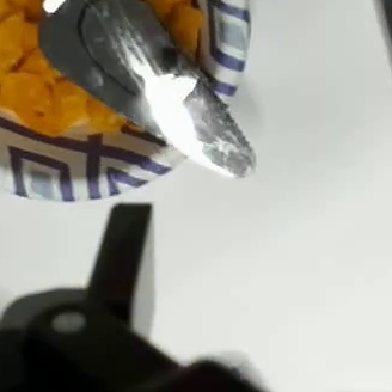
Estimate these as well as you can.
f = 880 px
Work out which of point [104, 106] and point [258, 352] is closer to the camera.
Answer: point [104, 106]
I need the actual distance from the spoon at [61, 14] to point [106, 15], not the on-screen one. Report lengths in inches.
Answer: 0.7in
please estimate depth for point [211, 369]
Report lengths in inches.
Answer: 3.9in
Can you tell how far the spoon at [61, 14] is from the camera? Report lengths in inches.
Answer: 13.9in
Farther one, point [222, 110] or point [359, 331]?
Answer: point [359, 331]
